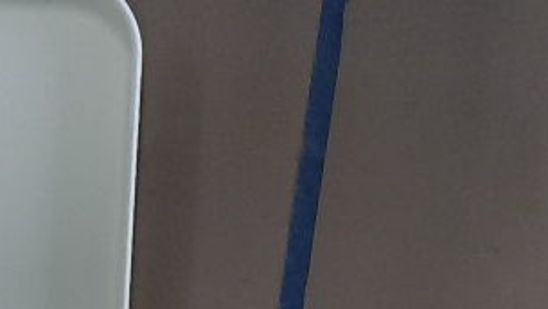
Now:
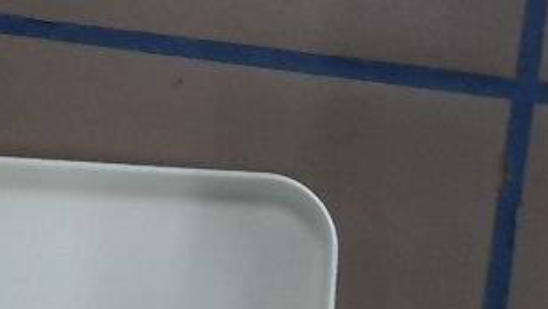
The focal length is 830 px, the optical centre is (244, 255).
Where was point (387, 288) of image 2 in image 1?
[201, 97]
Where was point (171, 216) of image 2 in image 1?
out of view
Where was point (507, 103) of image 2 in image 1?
out of view
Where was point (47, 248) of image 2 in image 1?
out of view
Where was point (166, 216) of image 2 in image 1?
out of view
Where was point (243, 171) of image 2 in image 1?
out of view
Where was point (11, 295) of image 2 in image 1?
out of view
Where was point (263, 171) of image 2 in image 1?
out of view
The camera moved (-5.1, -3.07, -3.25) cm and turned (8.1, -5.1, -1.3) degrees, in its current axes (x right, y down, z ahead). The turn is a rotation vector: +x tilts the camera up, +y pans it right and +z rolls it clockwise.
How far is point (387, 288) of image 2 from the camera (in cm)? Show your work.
Match in image 1: (201, 97)
Lens distortion: small
With the camera's turn undone = (201, 97) rotated by (-8.1, 5.1, 1.3) degrees = (277, 216)
Disparity in x = 277 - 387 = -110 px
Pixels from centre = 277 - 244 = 33 px
Depth = (focal length * move right - pixels from centre * move ahead) / disparity = (830 * (-5.1) - 33 * (-3.25)) / (-110) = (-4233 - (-107.25)) / (-110) = -4125.75 / (-110) = 37.5 cm
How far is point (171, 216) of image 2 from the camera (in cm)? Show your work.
Match in image 1: out of view, so can't triangulate
Depth by eye ≈ 39.1 cm
